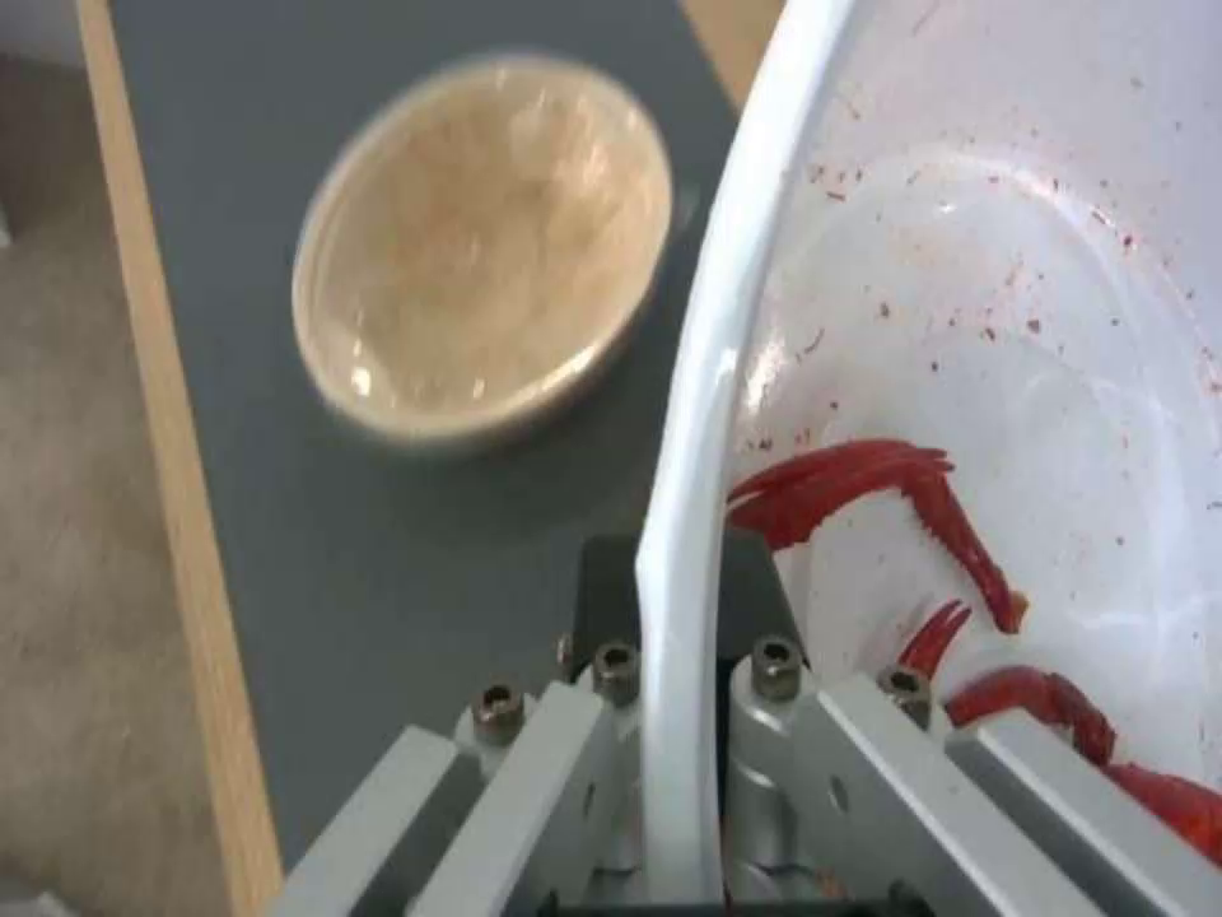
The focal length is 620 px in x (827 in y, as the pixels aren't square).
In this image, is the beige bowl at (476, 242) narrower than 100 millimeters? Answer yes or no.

no

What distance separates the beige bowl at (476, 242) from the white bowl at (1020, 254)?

It comes to 279 millimeters.

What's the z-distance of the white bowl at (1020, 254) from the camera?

164 millimeters, roughly.

